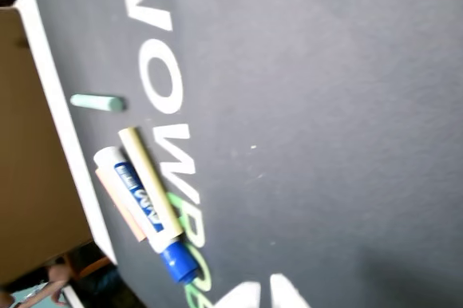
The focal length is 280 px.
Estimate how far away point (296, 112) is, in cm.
9.7
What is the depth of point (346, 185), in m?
0.093
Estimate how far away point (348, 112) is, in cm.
8.4
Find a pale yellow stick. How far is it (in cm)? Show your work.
Pixel: (128, 136)
Opposite edges: (125, 129), (176, 235)
Size in the image = √((176 − 125)² + (235 − 129)²) = 118 px
Real size ≈ 8.0 cm
Distance = focal length × real size ÷ size in the image = 280 × 8.0 ÷ 118 = 19.0 cm
